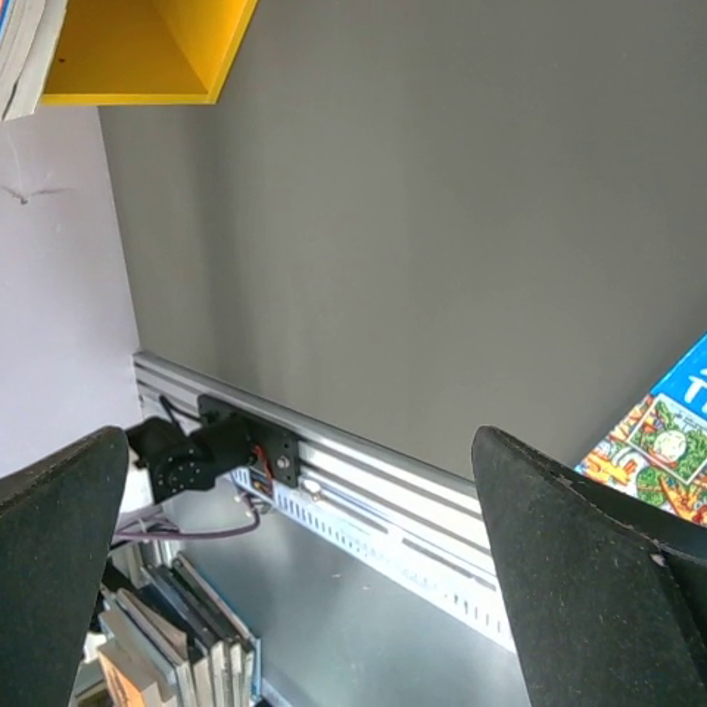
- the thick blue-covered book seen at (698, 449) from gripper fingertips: 10.5 in.
